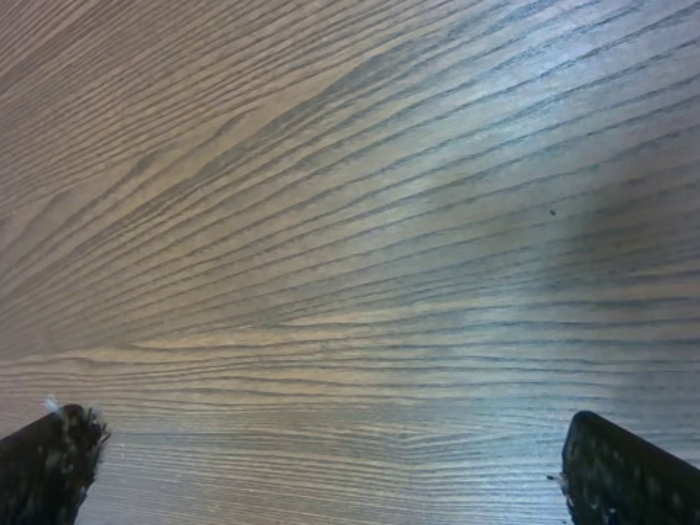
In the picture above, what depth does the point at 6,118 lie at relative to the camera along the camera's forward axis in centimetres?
34.4

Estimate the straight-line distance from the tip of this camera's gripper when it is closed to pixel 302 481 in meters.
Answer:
0.236

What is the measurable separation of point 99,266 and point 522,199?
29.0 centimetres

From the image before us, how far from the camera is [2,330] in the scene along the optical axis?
1.371 feet

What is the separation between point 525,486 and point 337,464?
108 millimetres

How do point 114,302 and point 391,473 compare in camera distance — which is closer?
point 391,473

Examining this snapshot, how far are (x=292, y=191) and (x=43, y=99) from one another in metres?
0.210

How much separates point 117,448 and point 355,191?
308 mm

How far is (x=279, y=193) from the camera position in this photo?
0.846 feet

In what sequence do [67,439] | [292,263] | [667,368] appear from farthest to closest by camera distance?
[292,263]
[667,368]
[67,439]

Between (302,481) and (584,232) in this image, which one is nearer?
(584,232)

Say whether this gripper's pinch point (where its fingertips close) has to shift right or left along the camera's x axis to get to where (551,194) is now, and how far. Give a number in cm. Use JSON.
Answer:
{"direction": "right", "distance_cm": 8.8}

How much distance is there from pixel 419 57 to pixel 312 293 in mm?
132

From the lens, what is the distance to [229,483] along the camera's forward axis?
1.097 ft

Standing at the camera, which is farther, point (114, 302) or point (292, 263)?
point (114, 302)

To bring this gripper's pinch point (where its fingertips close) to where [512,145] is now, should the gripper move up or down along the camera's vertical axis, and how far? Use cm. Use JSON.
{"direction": "up", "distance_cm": 8.4}

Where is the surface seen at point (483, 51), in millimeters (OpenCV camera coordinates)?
(56, -88, 199)

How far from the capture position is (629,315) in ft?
0.656

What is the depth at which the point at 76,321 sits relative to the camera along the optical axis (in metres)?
0.366

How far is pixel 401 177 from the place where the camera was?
22.6 centimetres

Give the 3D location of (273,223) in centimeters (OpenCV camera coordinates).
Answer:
(-4.3, -2.2, 26.4)

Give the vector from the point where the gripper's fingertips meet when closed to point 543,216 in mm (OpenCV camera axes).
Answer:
(85, -54, 109)

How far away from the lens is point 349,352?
26.4 centimetres

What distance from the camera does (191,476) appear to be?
35.2 centimetres

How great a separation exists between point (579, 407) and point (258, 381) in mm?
182

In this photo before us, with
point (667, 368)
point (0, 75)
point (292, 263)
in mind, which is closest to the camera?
point (667, 368)

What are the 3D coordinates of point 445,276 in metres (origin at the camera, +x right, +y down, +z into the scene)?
(0.046, 0.007, 0.230)
